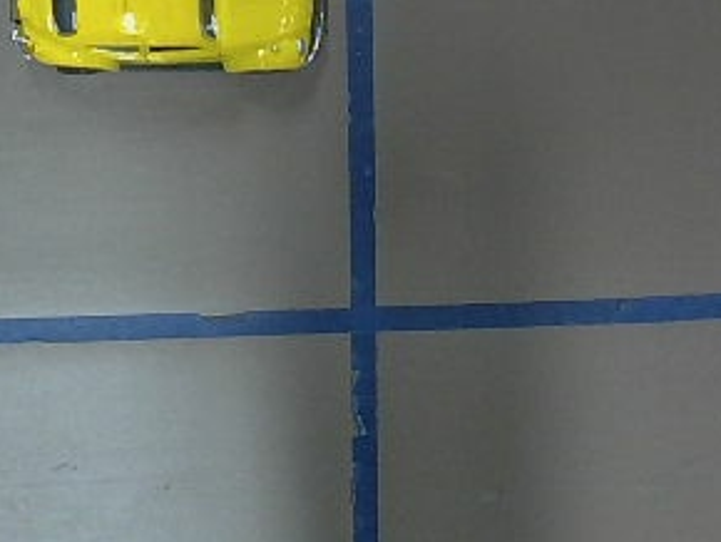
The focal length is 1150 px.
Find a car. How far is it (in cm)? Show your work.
Location: (98, 1)
Edges: (11, 2), (324, 2)
Size in pixels = 324 - 11 = 313 px
Real size ≈ 11.2 cm
Distance from the camera = focal length * real size / size in pixels = 1150 * 11.2 / 313 = 41.2 cm
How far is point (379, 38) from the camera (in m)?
0.435
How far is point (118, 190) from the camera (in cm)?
44.1
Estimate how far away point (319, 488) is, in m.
0.460
